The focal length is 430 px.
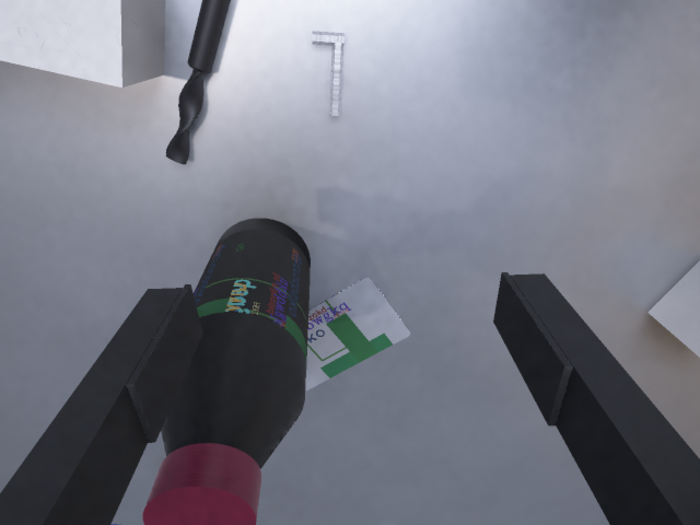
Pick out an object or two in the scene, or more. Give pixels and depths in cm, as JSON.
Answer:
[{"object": "card", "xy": [349, 330], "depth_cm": 27.1}, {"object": "hex key", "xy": [336, 66], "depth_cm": 19.3}, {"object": "bottle", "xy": [236, 378], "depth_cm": 13.5}]

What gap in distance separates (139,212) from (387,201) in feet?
0.43

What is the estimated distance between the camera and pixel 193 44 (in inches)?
7.17

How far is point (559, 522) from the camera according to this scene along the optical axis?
395 millimetres

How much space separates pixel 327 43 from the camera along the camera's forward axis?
18.9 centimetres

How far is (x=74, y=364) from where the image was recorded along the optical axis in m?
0.27

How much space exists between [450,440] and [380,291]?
15.2cm

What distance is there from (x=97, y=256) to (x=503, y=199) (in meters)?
0.23

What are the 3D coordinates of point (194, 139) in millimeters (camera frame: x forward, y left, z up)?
(209, 77, 61)

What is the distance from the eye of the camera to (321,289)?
25.6cm

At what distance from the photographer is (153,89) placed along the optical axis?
7.77 inches

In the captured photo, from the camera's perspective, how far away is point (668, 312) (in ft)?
0.87

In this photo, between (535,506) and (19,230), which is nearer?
(19,230)

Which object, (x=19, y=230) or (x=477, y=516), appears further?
(x=477, y=516)

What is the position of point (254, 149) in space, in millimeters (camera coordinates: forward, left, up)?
(213, 48, 57)

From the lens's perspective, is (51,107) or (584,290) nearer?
(51,107)

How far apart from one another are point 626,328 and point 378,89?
9.02 inches

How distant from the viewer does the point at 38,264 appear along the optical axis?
0.776 ft
